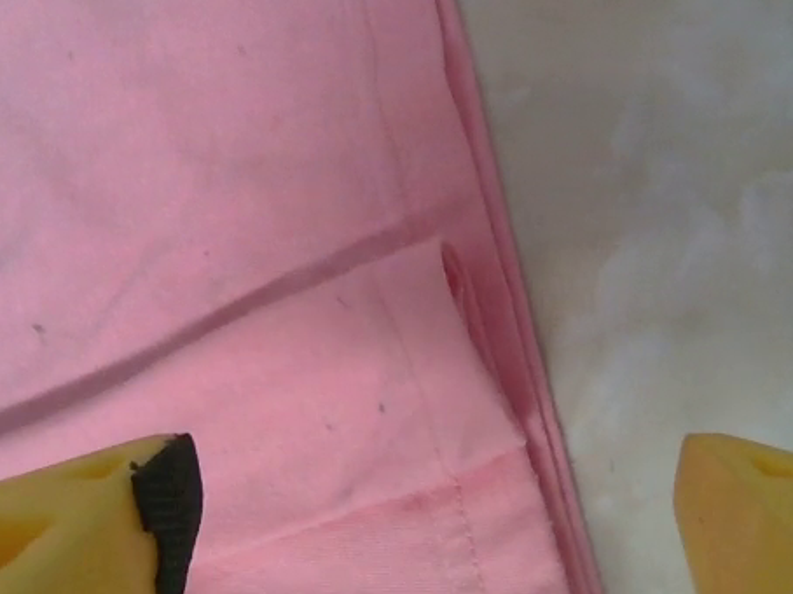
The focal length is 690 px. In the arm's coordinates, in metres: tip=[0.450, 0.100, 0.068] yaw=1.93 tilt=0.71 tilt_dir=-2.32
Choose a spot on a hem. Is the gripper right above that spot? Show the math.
Hem: pixel (477, 221)
Where the gripper would land: (529, 420)
Error right in the picture ~ -0.010 m
Error up in the picture ~ 0.043 m
Picture right, in the arm's axes = (cos(yaw), sin(yaw)) = (cos(1.93), sin(1.93)) = (-0.352, 0.936)
Picture up, in the arm's axes = (-sin(yaw), cos(yaw)) = (-0.936, -0.352)
Move = error right * picture right + error up * picture up = -0.010 * (-0.352, 0.936) + 0.043 * (-0.936, -0.352) = (-0.037, -0.024) m
New position = tip + move = (0.450, 0.100) + (-0.037, -0.024) = (0.413, 0.076) m
Length of the move = sqrt((-0.037)**2 + (-0.024)**2) = 0.044 m
Lined up (within 0.02 m)? 0.044 >= 0.02, so no
